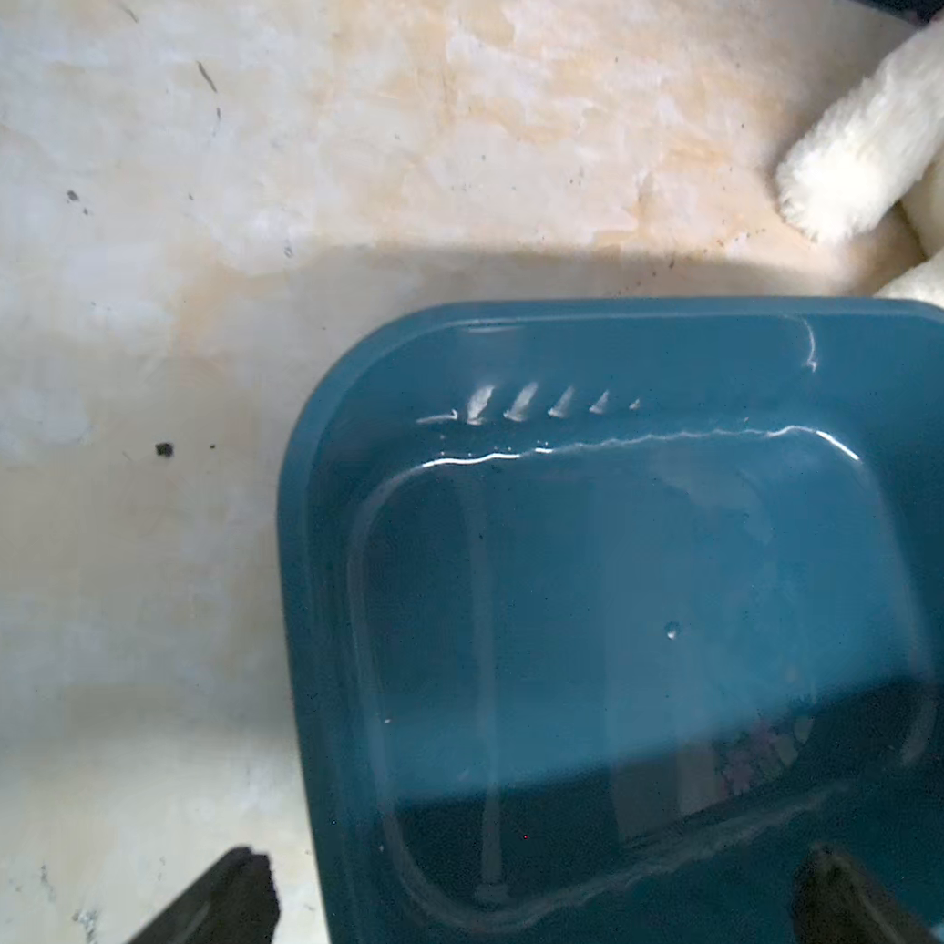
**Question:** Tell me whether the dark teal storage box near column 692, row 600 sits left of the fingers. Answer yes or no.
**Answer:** No.

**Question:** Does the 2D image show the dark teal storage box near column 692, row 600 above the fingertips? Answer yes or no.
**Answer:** Yes.

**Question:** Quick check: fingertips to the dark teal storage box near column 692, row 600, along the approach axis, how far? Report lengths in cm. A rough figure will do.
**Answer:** 12 cm.

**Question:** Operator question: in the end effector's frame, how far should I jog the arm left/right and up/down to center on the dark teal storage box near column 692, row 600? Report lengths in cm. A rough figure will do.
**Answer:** Right by 5 cm, down by 3 cm.

